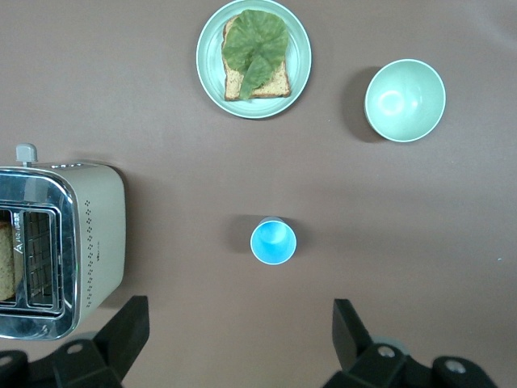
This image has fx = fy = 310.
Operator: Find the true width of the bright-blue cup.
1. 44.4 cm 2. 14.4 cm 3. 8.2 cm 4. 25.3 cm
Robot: 3
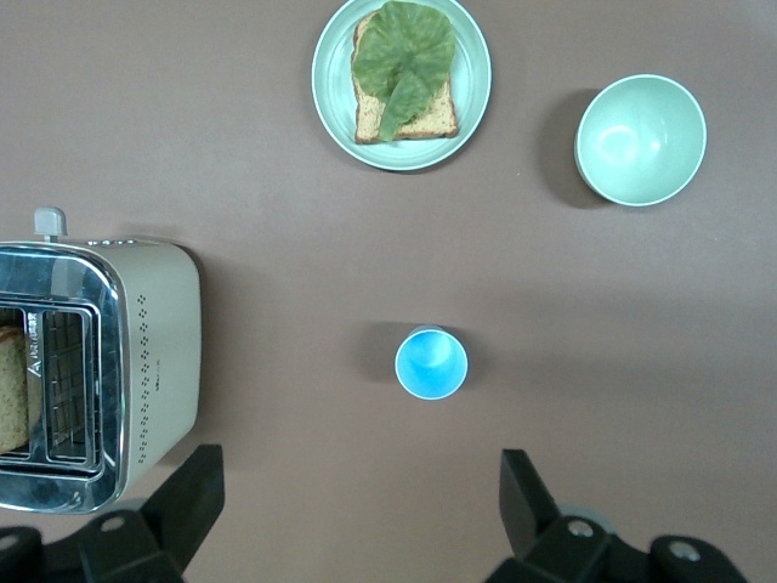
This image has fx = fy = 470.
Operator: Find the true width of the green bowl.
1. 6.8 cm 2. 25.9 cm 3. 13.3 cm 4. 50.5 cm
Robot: 3
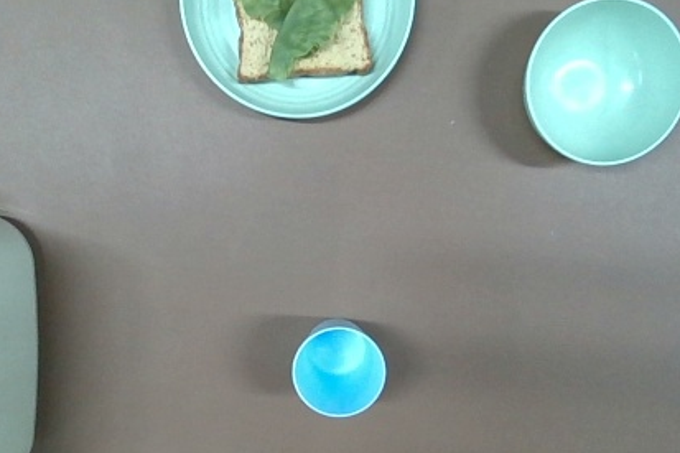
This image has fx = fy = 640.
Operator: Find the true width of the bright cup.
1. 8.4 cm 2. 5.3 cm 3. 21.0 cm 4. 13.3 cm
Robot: 1
